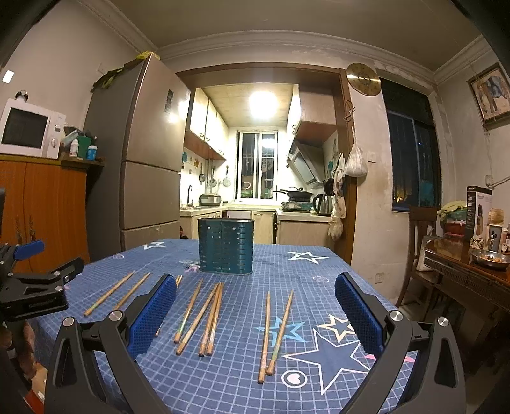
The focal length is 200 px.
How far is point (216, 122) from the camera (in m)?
2.690
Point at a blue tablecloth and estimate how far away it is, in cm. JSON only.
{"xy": [319, 277], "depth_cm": 46.6}
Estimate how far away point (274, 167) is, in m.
3.649
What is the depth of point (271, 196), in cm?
368.5
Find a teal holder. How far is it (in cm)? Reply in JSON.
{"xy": [225, 245], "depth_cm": 48.4}
